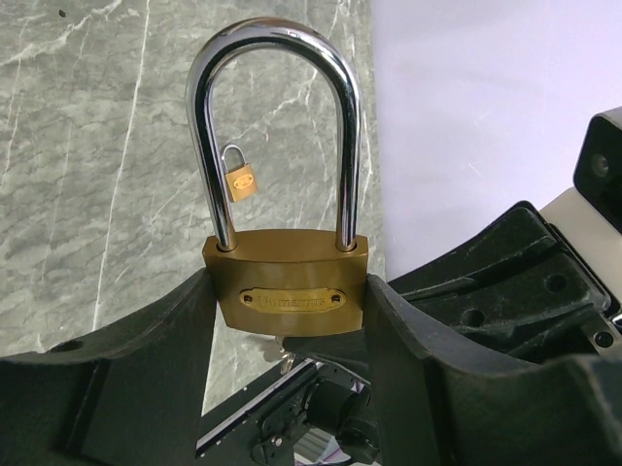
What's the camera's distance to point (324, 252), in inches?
Depth: 5.0 inches.
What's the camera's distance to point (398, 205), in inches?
Depth: 27.3 inches.
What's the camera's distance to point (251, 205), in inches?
Depth: 16.9 inches.
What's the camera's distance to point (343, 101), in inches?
Depth: 4.1 inches.
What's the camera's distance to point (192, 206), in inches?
Depth: 14.6 inches.
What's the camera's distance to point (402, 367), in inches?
Depth: 3.3 inches.
